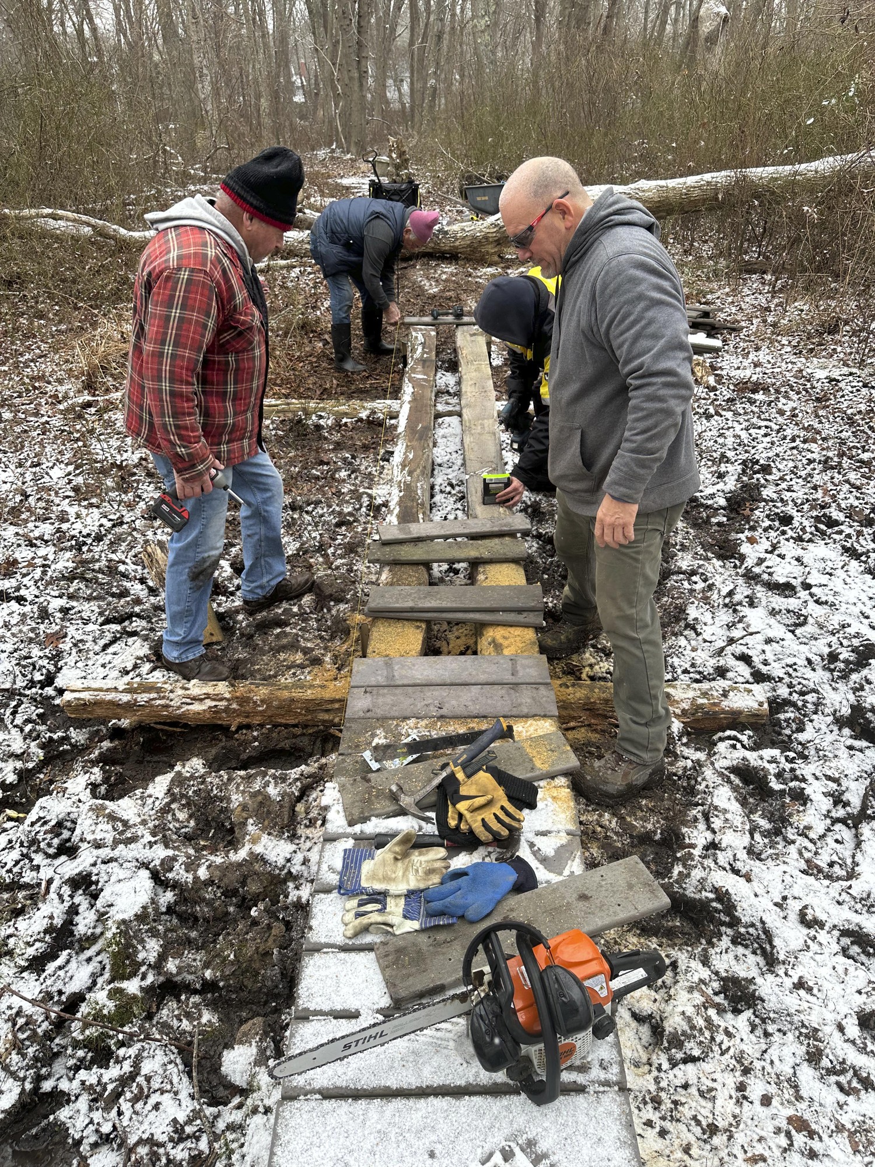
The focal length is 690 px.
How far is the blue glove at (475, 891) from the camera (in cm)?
192.5
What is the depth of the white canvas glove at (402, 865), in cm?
201.0
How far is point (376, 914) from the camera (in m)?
1.896
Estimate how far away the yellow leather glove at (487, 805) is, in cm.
210.7
